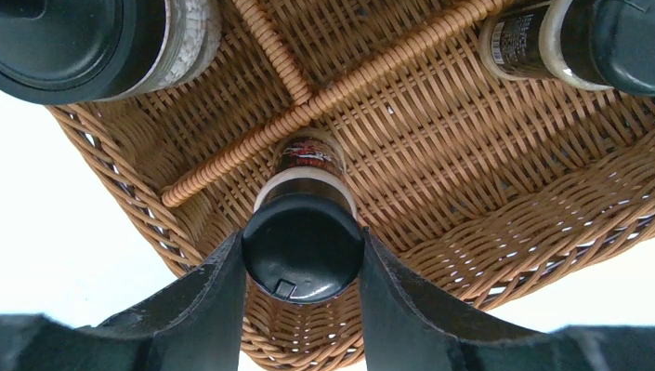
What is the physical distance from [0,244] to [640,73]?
0.37 metres

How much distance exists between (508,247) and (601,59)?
11.5cm

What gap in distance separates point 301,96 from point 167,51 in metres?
0.06

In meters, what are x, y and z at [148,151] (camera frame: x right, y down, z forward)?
(-0.097, -0.018, 0.211)

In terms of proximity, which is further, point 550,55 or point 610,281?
point 610,281

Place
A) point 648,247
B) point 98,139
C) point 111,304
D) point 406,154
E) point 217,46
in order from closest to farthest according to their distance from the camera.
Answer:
point 98,139 → point 217,46 → point 406,154 → point 648,247 → point 111,304

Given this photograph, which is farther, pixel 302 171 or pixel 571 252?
pixel 571 252

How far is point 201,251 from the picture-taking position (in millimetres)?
207

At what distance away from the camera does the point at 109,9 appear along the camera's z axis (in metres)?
0.12

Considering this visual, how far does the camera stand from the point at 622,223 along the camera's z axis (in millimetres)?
190

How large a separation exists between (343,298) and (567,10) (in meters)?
0.18

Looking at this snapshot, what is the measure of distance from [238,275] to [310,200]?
32 millimetres

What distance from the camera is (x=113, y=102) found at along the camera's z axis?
20.6cm

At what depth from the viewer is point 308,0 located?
0.21 metres

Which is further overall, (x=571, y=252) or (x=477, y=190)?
(x=477, y=190)

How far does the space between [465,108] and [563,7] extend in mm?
89

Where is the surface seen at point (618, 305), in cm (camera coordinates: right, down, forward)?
(19.3, 8.0, 27.1)

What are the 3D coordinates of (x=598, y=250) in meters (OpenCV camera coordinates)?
(0.128, 0.031, 0.194)

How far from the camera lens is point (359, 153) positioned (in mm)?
237

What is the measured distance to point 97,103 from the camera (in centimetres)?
19.2

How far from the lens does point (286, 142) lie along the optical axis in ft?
0.63

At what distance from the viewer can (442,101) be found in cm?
22.7

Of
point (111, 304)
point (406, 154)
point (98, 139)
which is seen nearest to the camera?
point (98, 139)
